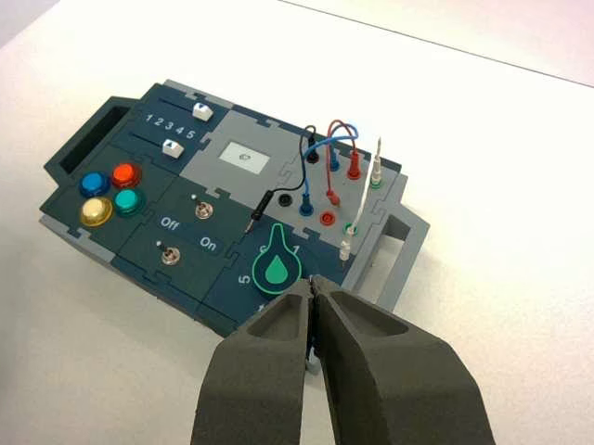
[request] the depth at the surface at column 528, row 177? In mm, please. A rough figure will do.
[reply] 440 millimeters
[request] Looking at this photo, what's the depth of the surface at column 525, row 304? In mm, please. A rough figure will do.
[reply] 374 millimeters
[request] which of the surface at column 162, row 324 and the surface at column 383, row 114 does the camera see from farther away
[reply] The surface at column 383, row 114
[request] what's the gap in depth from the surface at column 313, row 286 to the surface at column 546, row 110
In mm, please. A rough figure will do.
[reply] 352 millimeters
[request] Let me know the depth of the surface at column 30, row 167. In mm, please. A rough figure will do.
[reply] 532 millimeters
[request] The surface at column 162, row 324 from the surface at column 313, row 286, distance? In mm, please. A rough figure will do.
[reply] 331 millimeters
